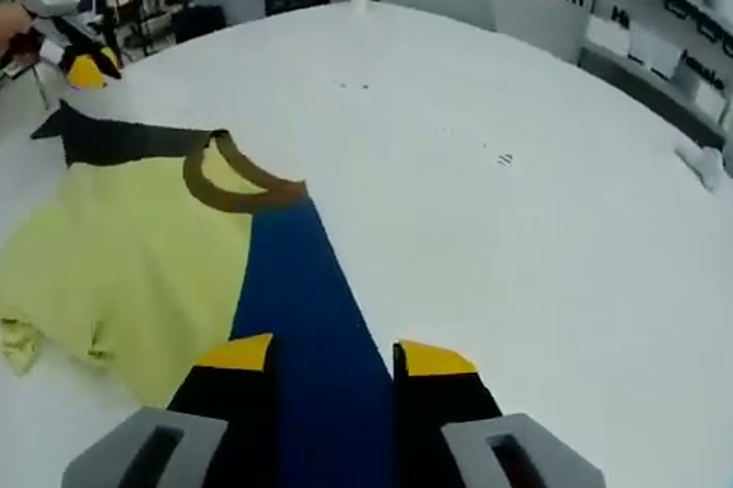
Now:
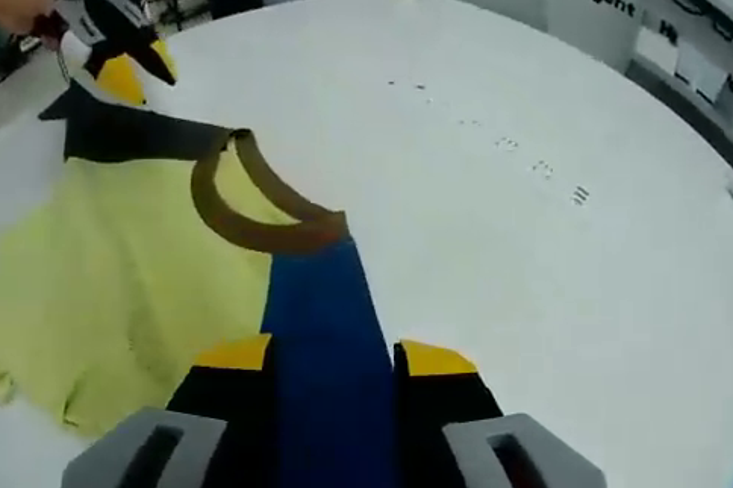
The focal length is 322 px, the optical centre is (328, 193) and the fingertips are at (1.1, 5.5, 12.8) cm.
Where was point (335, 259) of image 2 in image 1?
[304, 230]
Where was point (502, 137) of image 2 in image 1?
[458, 129]
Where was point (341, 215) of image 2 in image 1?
[300, 185]
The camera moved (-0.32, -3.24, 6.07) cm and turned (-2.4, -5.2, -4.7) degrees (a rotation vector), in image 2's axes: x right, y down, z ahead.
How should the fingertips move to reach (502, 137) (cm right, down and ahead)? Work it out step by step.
Same point in image 1: (458, 129)
Lens distortion: too large to triangulate
Estimated depth ≈ 26.9 cm
Right of the camera ≈ 16.4 cm
Down from the camera ≈ -5.4 cm
From the fingertips = (right, down, depth) − fingertips = (16.4, -5.4, 26.9) − (1.1, 5.5, 12.8) = (15.3, -10.9, 14.1) cm
Between the fingers? no
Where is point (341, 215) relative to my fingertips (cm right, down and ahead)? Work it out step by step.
Same point in image 1: (300, 185)
Lens distortion: small
With the camera's turn undone = (300, 185) rotated by (2.4, 5.2, 4.7) degrees = (331, 170)
Parallax in y = 170 − 215 = -45 px
Pixels from centre = 170 − 193 = -23 px
Depth = (focal length × move down − pixels from centre × move ahead) / parallax = (322 × (-3.24) − (-23) × 6.07) / (-45) = (-1043.28 − (-139.61)) / (-45) = -903.67 / (-45) = 20.1 cm
Right of the camera = (x − centre x) × depth / focal length = (341 − 328) × 20.1 / 322 = 0.8 cm
Down from the camera = (y − centre y) × depth / focal length = (215 − 193) × 20.1 / 322 = 1.4 cm
From the fingertips = (right, down, depth) − fingertips = (0.8, 1.4, 20.1) − (1.1, 5.5, 12.8) = (-0.3, -4.1, 7.3) cm
Between the fingers? no
